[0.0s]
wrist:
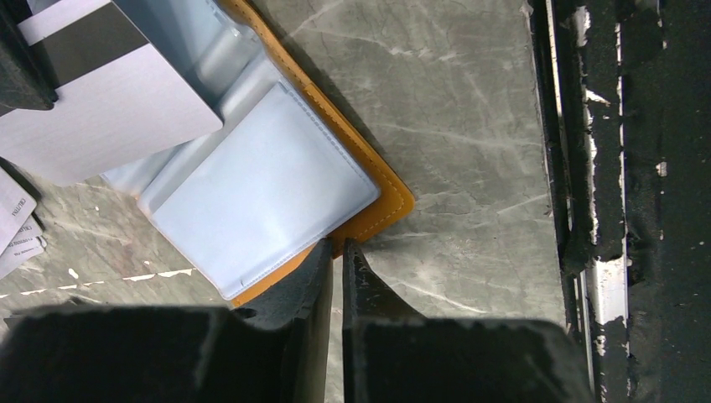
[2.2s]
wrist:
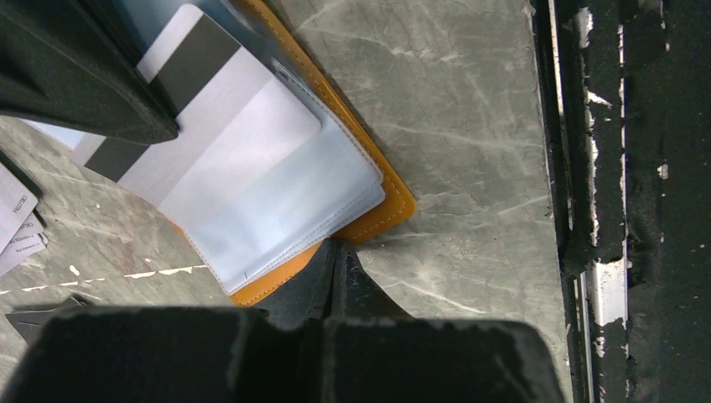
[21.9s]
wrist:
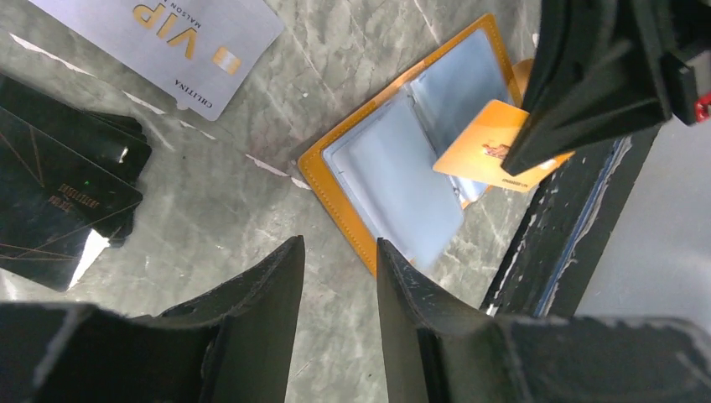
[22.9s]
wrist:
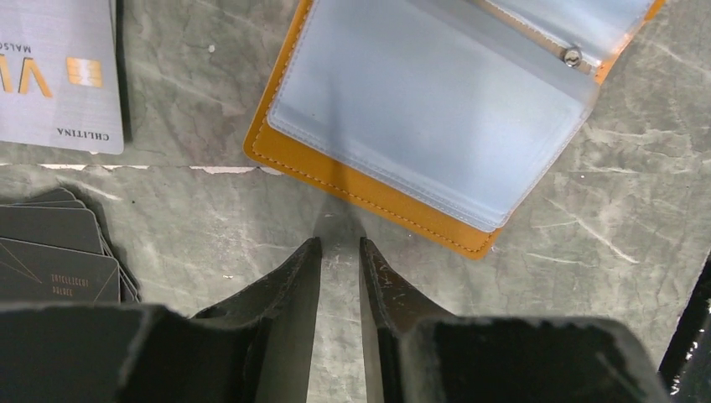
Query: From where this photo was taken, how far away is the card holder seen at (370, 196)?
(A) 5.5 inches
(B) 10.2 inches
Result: A
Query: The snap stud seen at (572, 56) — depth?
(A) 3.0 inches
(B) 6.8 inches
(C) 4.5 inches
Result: C
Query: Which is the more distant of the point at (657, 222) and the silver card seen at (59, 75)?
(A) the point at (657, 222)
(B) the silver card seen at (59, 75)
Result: A
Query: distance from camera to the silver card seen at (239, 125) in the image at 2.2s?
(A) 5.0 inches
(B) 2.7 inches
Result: A
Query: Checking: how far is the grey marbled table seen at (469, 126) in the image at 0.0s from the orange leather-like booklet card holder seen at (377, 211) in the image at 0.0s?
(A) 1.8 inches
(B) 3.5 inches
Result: A
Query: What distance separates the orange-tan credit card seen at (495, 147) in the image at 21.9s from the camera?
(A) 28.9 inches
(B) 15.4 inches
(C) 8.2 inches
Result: C
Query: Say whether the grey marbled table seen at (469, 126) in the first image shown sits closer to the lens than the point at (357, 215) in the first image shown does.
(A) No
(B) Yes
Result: B
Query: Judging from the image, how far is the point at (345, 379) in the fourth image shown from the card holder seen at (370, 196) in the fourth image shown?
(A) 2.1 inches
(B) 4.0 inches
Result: B
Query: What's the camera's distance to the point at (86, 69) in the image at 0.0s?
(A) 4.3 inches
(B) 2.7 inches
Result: A
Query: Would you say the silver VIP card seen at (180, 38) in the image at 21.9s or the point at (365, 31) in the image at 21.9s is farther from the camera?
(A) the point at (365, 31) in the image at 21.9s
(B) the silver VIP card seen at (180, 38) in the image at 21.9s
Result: A
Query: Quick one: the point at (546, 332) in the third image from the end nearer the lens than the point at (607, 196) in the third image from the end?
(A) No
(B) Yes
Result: A
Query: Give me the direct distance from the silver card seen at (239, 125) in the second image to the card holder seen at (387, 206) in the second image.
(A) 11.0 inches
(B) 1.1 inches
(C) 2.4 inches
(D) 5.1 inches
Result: C
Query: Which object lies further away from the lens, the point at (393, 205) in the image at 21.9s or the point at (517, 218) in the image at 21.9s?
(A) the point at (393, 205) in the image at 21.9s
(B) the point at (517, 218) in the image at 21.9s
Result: B
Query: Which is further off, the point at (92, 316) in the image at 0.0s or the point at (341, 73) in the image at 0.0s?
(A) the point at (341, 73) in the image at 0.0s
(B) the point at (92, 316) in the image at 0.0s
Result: A
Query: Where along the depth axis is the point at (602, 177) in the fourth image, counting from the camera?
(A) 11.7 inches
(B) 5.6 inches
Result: B
